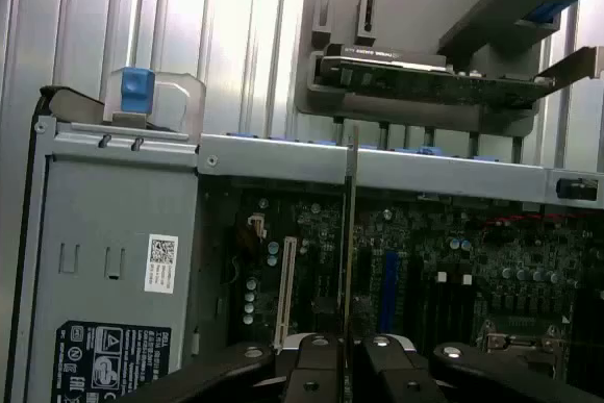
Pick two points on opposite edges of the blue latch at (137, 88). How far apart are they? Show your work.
True size: about 3.1 cm
Edges: (136, 111), (138, 68)
Size in the image = sqrt((138 - 136)^2 + (111 - 68)^2) = 43 px
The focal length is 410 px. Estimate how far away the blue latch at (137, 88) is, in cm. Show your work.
Distance from the camera = focal length * true size / size in the image = 410 * 3.1 / 43 = 29.6 cm
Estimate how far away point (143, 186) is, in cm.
18.4
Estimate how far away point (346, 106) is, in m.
0.349
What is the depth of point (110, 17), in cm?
34.3
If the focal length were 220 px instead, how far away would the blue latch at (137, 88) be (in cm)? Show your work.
Distance from the camera = focal length * true size / size in the image = 220 * 3.1 / 43 = 15.9 cm
